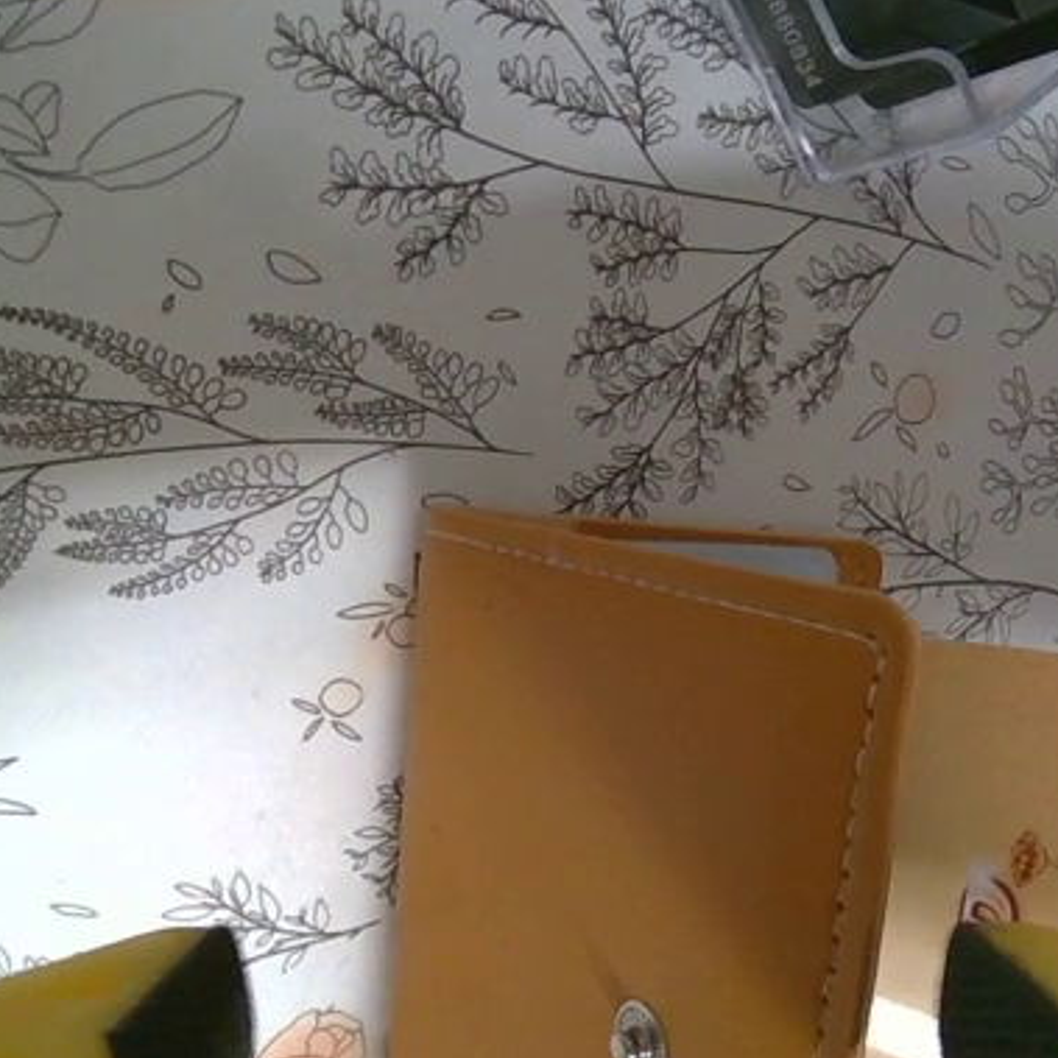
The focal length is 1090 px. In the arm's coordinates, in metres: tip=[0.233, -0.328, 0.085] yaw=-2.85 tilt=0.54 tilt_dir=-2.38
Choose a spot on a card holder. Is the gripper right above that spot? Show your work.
Card holder: pixel (685, 735)
Where the gripper would land: (357, 731)
Gap right in the picture ≈ 0.018 m
Gap up in the picture ≈ 0.014 m
Picture right, in the arm's axes = (cos(yaw), sin(yaw)) = (cos(-2.85), sin(-2.85)) = (-0.958, -0.287)
Picture up, in the arm's axes = (-sin(yaw), cos(yaw)) = (0.287, -0.958)
Move = gap right * picture right + gap up * picture up = 0.018 * (-0.958, -0.287) + 0.014 * (0.287, -0.958) = (-0.013, -0.019) m
Target = tip + move = (0.233, -0.328) + (-0.013, -0.019) = (0.220, -0.347) m
Length of the move = sqrt((-0.013)^2 + (-0.019)^2) = 0.023 m
Lined up (within 0.02 m)? 0.023 >= 0.02, so no
